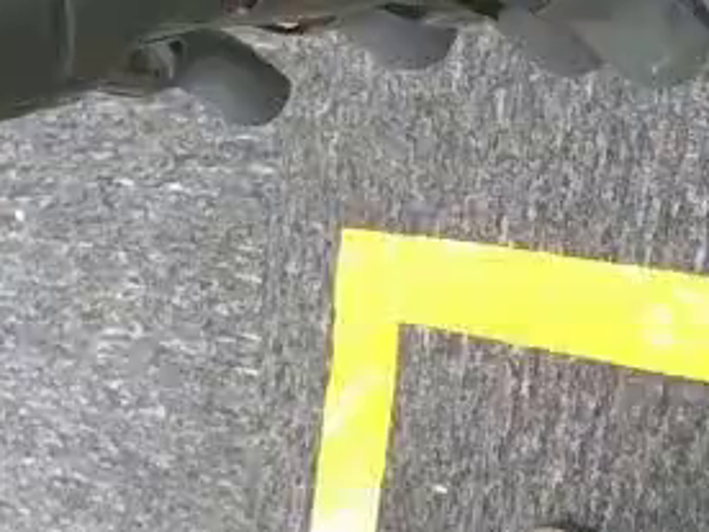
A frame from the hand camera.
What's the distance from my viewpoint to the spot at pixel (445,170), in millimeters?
735
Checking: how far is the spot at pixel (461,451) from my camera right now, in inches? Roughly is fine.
29
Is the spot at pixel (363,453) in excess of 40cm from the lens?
Yes
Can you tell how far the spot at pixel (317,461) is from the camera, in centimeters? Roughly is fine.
81
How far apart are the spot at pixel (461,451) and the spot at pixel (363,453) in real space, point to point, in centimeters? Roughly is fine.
8
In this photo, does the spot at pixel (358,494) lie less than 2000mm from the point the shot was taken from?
Yes
